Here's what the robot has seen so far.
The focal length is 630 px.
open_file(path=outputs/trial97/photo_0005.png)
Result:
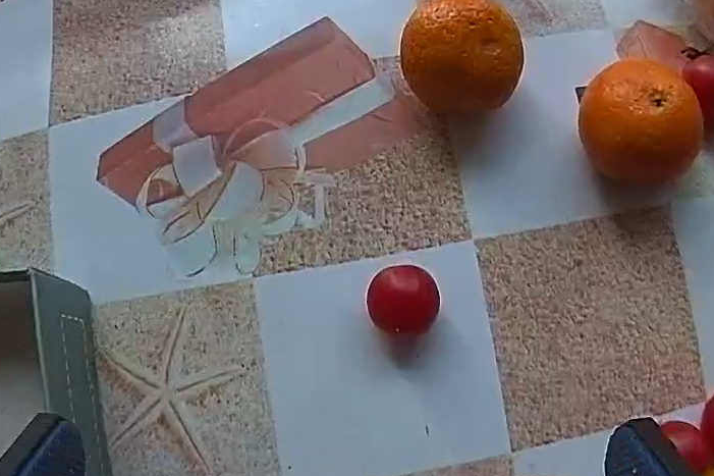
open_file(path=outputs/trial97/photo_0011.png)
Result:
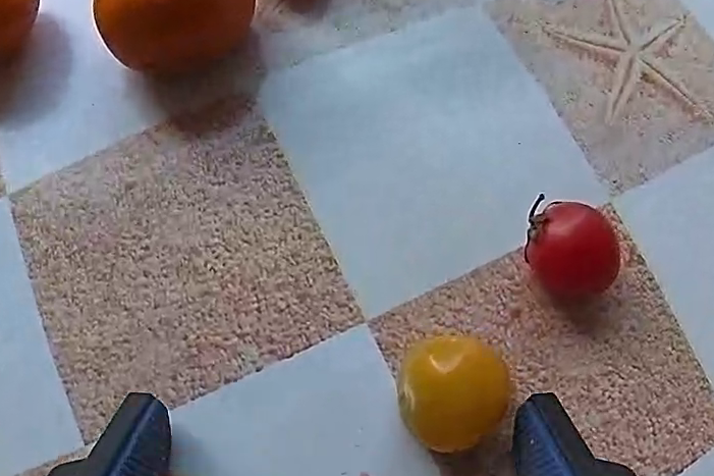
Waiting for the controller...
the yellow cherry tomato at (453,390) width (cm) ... 2.3
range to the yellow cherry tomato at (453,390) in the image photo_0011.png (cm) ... 11.1
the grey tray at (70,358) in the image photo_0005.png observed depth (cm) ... 16.4
